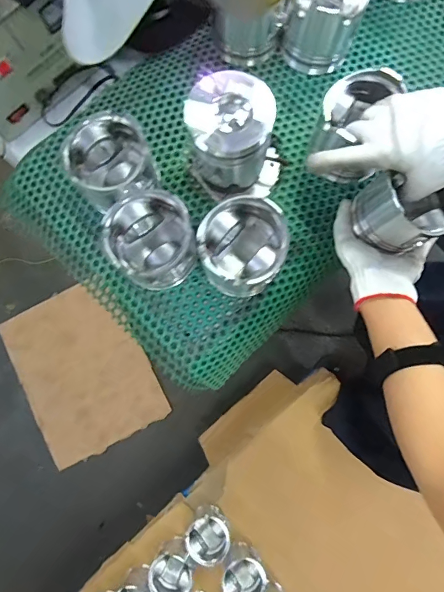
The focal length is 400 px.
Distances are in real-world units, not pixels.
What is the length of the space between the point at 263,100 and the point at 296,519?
2.963 ft

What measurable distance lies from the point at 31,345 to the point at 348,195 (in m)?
1.131

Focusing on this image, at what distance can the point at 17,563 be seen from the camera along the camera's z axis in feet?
4.167

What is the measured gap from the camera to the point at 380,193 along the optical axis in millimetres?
451

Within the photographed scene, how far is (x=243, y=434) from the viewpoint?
1.099m

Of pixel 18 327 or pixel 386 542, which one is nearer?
pixel 386 542

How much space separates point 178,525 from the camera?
920 mm

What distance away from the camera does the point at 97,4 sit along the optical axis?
43.4cm

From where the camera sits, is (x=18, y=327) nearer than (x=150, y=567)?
No

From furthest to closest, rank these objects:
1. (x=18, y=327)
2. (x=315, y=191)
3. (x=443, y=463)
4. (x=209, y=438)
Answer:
(x=18, y=327)
(x=209, y=438)
(x=315, y=191)
(x=443, y=463)

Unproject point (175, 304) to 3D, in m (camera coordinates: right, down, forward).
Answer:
(-0.057, 0.010, 0.489)

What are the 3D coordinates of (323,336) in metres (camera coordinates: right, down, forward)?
(0.325, 0.130, 1.285)

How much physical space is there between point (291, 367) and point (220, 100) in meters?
0.965

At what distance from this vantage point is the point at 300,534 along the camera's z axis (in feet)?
3.077

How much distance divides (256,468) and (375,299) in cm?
63.1

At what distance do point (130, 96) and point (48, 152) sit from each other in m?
0.132

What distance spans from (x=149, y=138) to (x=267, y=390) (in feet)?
2.532

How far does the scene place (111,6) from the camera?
1.460 ft

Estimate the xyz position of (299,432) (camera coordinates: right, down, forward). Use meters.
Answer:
(0.180, 0.320, 0.938)

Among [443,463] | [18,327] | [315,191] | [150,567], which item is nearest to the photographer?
[443,463]

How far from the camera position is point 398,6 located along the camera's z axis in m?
0.561

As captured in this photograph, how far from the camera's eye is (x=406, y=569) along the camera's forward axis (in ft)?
2.975
